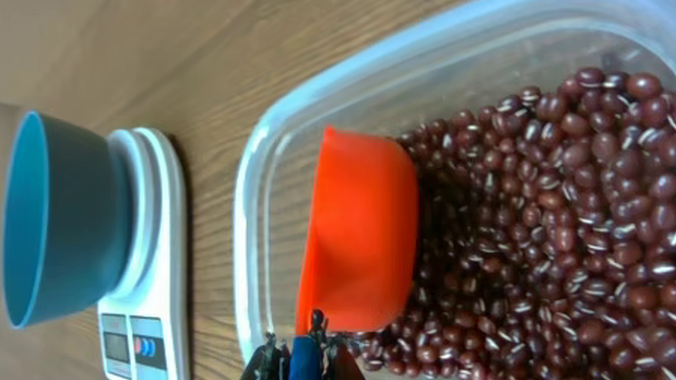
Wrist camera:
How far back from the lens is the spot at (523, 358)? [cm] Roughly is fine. 16 cm
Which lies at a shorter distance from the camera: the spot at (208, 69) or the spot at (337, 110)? The spot at (337, 110)
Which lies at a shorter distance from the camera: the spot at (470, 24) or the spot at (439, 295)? The spot at (470, 24)
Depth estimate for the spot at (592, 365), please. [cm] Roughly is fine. 14 cm
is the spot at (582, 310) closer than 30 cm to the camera Yes
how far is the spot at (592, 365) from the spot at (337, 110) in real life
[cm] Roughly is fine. 11 cm
